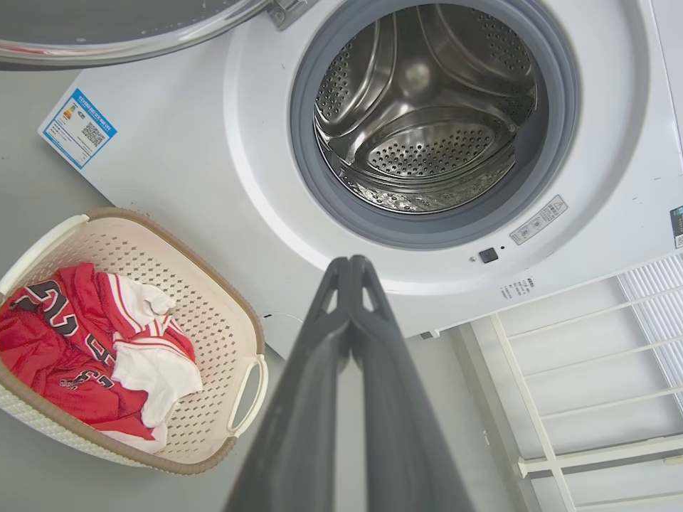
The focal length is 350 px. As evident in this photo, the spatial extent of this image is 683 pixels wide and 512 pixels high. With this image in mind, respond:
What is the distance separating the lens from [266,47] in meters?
0.395

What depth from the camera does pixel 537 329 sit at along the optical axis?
5.946 feet

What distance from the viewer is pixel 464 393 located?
164.3 cm

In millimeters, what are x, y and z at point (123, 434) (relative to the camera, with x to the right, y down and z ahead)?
(-259, 213, 424)

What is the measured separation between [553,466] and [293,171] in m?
1.951

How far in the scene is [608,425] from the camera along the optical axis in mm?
1583

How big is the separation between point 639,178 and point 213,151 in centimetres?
53.2

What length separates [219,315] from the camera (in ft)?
1.808

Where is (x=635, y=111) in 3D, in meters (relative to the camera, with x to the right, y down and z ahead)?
(0.323, -0.159, 0.355)

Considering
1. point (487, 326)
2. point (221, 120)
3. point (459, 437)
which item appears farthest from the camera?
point (487, 326)

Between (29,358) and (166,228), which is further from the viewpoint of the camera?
(166,228)

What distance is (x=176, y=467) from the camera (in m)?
0.366

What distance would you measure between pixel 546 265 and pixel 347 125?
0.530m

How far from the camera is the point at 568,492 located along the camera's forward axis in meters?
1.604

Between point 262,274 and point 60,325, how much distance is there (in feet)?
0.873

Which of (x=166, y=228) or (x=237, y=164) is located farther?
(x=166, y=228)

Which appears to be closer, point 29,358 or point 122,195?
point 29,358

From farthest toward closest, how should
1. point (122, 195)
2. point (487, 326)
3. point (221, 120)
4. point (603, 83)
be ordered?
point (487, 326) → point (122, 195) → point (221, 120) → point (603, 83)

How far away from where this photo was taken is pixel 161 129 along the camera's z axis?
0.459m

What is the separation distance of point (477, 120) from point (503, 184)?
320 mm

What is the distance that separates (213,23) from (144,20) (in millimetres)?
51

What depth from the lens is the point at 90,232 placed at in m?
0.427

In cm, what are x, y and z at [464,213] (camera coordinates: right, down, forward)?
(17.9, -6.2, 50.2)
